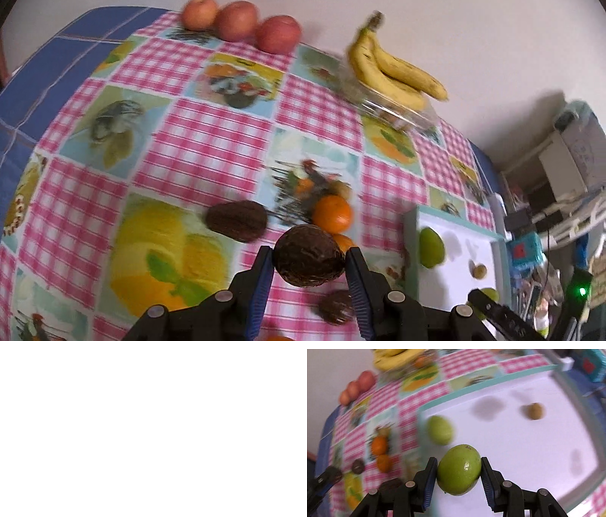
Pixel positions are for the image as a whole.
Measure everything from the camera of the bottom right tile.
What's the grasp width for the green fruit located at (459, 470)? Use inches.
Approx. 1.5 inches.
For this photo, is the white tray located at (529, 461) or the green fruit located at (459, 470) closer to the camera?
The green fruit.
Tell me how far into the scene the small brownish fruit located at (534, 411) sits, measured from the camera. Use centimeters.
Approx. 16.6 centimeters.
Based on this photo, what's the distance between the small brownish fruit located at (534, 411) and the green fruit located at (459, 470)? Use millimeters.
Approx. 147 millimeters.
